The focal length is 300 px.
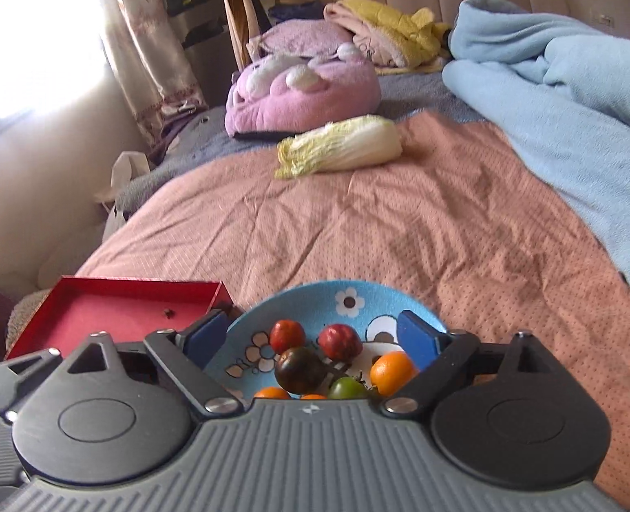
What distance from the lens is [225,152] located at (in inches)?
25.40

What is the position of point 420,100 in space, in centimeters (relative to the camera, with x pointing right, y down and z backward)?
(26.6, -38.7, -65.7)

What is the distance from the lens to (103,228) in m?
1.04

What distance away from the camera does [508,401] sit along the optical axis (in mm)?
51

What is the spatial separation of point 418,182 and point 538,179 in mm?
175

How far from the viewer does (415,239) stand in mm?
311

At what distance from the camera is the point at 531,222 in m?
0.28

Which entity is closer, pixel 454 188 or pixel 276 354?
pixel 276 354

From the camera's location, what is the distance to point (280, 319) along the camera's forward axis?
27.2 cm

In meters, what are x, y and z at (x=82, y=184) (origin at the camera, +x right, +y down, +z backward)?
(-1.108, -0.329, -1.106)

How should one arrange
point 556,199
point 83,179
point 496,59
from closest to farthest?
point 556,199
point 496,59
point 83,179

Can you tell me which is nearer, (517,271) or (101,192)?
(517,271)

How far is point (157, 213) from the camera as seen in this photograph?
0.49 meters

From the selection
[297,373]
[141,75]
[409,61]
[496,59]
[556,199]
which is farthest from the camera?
[141,75]

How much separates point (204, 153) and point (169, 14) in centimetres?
125.6

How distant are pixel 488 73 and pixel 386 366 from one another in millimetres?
539

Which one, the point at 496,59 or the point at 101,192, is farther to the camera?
the point at 101,192

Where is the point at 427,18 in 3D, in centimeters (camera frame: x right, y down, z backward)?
(40.6, -84.1, -78.4)

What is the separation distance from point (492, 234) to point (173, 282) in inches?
13.82

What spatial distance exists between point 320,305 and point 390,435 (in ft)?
0.74

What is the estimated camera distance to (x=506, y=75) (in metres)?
0.38

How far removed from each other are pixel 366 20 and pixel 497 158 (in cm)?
92.0

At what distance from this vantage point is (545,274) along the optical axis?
9.59 inches
